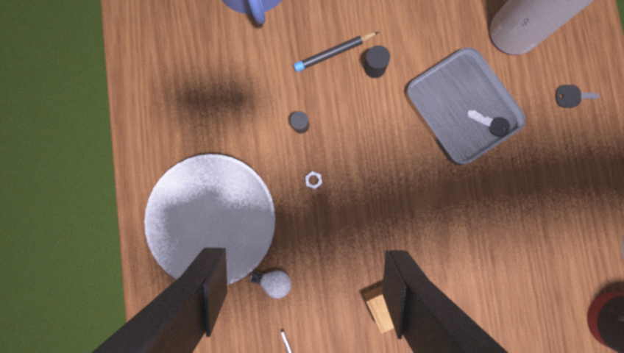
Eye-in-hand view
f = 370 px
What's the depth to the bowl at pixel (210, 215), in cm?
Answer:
39.6 cm
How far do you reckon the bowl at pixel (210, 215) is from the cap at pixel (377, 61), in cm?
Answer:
23.5 cm
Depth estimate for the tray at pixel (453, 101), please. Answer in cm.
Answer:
39.5 cm
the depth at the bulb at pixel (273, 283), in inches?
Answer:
14.4 in
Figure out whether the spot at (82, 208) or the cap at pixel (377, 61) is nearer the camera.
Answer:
The cap at pixel (377, 61)
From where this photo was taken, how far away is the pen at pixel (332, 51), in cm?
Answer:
40.0 cm
